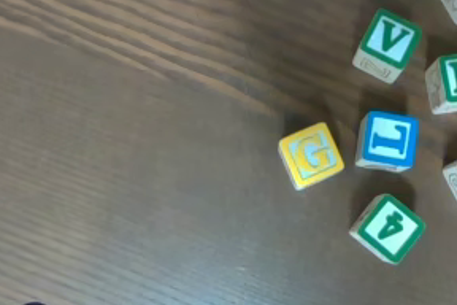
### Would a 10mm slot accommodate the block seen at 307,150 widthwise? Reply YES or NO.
NO

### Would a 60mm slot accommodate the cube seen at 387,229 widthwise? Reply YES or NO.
YES

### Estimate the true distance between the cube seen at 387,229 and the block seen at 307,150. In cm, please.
They're about 6cm apart.

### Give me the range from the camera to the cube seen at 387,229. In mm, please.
The depth is 295mm.

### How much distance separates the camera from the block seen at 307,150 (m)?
Around 0.30m.

